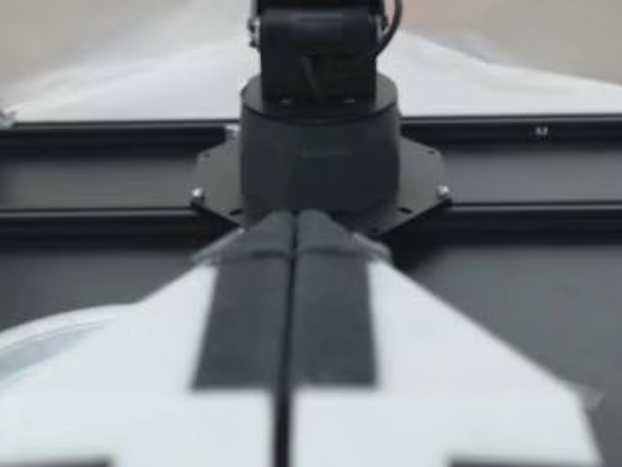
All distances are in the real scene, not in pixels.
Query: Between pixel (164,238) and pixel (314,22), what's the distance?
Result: About 21.4 cm.
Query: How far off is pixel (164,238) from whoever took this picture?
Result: Somewhere near 81.2 cm.
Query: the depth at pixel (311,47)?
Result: Maybe 71.6 cm.
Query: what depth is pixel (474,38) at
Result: Its depth is about 110.2 cm.
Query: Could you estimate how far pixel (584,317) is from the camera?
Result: Roughly 70.2 cm.
